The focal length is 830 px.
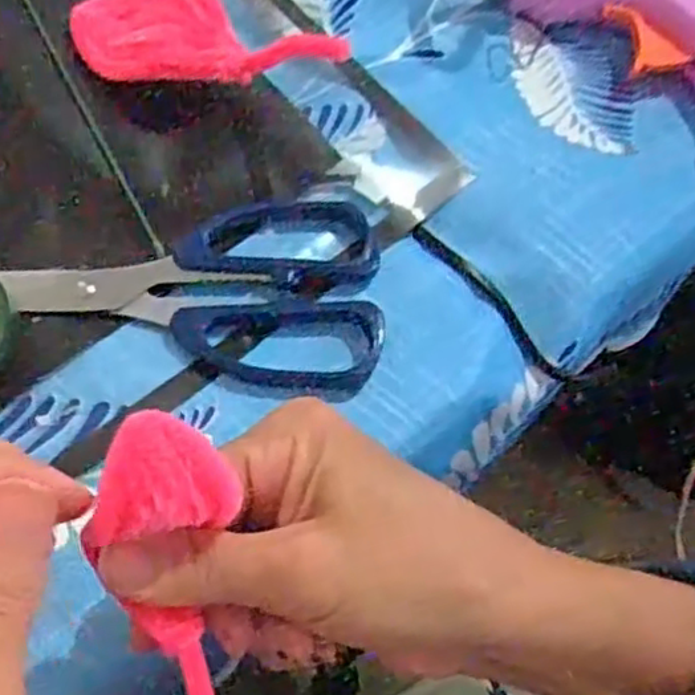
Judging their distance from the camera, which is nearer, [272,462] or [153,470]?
[153,470]

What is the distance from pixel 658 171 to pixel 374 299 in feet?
0.448

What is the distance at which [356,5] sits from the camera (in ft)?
1.247

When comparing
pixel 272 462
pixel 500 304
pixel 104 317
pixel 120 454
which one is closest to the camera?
pixel 120 454

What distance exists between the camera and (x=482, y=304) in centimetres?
32.7

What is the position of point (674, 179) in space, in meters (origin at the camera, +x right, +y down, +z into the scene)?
(0.130, -0.065, 0.366)

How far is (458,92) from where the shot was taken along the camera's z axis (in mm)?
370

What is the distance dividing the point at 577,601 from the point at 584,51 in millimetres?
260

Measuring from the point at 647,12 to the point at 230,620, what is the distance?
314 mm

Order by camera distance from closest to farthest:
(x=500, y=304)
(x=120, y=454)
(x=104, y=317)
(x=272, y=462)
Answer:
(x=120, y=454), (x=272, y=462), (x=104, y=317), (x=500, y=304)

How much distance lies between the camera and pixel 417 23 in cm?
38.6

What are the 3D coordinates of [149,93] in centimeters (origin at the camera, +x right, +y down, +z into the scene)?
(-7.8, -9.7, 33.0)

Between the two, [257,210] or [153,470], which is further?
[257,210]

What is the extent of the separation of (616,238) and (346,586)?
0.682ft

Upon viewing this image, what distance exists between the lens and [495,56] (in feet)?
1.262

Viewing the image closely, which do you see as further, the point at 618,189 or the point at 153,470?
the point at 618,189

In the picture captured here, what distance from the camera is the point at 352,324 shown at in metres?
0.309

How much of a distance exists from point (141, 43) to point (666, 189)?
0.215m

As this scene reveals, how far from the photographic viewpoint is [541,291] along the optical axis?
0.335 meters

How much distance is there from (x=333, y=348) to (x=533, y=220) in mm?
99

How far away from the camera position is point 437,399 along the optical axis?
306 millimetres

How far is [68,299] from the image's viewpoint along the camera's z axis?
29.8cm

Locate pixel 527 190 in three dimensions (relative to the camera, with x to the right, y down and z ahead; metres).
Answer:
(0.069, -0.060, 0.351)
